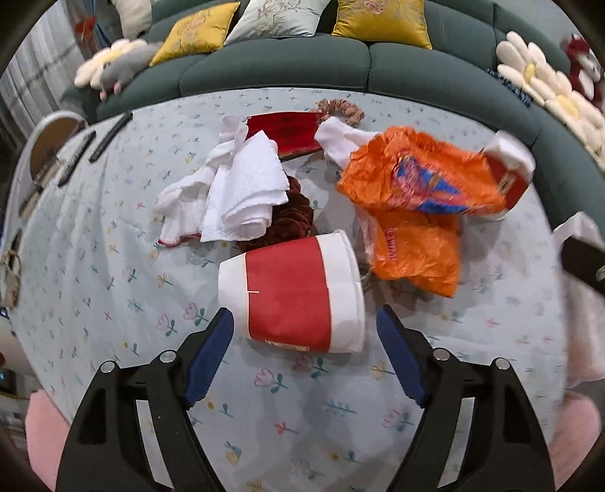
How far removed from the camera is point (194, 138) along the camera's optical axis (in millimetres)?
282

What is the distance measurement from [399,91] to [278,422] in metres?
0.80

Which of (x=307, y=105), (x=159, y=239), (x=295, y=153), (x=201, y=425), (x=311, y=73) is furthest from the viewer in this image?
(x=311, y=73)

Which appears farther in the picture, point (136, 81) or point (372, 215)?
point (136, 81)

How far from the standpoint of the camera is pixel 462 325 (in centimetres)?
14.9

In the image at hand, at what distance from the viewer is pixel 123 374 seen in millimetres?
61

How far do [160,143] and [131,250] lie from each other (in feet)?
0.63

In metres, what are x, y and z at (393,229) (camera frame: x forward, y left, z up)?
(0.148, -0.060, 0.011)

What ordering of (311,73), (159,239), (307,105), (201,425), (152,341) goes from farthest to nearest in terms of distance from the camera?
(311,73), (307,105), (159,239), (152,341), (201,425)

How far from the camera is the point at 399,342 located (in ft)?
0.29

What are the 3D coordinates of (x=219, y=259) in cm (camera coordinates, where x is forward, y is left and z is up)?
(19.0, 7.2, -1.2)

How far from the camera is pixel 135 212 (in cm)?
22.4

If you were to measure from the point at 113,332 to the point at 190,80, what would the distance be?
895 millimetres

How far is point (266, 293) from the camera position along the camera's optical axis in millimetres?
133

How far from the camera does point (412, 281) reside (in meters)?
0.14

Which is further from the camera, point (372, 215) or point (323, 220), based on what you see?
point (323, 220)

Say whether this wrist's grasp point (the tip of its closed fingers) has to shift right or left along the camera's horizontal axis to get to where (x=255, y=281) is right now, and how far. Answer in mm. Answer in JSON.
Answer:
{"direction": "left", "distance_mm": 29}

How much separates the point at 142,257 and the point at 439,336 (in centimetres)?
27.9

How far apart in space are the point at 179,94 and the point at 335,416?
1.04 metres

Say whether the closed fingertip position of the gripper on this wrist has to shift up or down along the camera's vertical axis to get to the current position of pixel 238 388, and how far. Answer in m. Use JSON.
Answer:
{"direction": "down", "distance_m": 0.068}

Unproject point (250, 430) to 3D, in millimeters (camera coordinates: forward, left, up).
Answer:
(124, 38, -131)

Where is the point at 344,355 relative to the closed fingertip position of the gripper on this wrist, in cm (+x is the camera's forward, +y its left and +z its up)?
(1.8, -2.9, -4.3)

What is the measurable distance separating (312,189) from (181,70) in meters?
0.95

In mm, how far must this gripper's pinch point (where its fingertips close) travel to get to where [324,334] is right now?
21

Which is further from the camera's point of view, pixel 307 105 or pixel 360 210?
pixel 307 105

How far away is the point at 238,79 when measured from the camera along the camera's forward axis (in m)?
0.62

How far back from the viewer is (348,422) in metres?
0.12
